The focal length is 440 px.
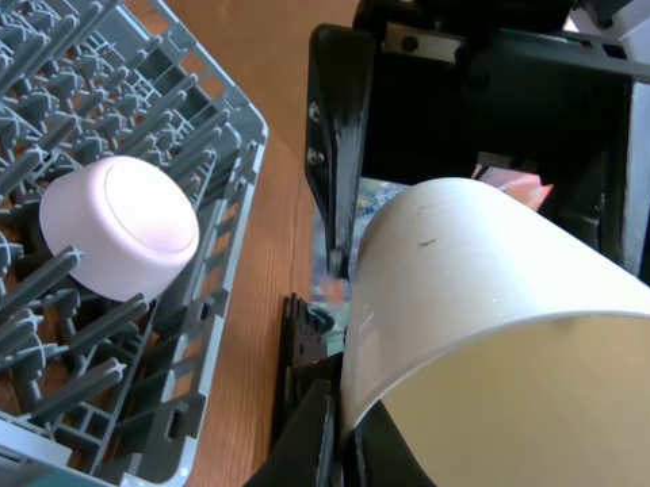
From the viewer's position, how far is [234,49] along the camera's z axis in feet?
2.62

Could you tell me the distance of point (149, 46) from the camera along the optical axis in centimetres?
53.5

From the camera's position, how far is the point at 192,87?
0.57m

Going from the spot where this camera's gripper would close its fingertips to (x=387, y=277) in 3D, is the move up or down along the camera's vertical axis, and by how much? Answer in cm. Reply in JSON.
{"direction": "up", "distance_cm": 2.6}

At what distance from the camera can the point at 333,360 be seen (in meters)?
0.53

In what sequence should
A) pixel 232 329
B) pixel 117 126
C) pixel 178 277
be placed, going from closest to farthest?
1. pixel 178 277
2. pixel 117 126
3. pixel 232 329

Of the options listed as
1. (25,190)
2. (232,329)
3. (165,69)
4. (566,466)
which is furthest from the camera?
(165,69)

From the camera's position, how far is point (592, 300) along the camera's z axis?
6.7cm

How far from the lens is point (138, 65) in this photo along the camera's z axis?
55.1 centimetres

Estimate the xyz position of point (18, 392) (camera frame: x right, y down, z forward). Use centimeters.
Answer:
(-20.1, 9.8, 29.3)

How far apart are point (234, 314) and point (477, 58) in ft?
1.43

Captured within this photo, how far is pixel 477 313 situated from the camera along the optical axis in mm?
70

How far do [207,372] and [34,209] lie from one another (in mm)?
181

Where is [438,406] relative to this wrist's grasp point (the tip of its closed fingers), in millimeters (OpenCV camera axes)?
(30, 13, 30)

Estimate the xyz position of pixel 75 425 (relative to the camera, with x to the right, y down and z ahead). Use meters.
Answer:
(-0.171, 0.125, 0.306)

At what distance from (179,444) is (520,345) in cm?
22.4

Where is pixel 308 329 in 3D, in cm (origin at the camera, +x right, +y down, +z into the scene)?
(-2.2, 11.6, 59.6)

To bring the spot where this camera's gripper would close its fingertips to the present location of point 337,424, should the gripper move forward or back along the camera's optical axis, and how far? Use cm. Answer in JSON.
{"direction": "back", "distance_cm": 1.7}

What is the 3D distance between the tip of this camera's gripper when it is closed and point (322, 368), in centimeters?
44.2

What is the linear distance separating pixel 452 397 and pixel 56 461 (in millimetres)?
188

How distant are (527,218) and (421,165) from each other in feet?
0.30

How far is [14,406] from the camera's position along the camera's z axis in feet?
0.95

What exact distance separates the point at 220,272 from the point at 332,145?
0.27 meters

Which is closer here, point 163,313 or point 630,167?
point 630,167

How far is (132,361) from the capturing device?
35.9 centimetres

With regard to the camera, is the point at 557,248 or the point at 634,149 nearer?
the point at 557,248

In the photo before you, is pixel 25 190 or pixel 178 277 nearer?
pixel 25 190
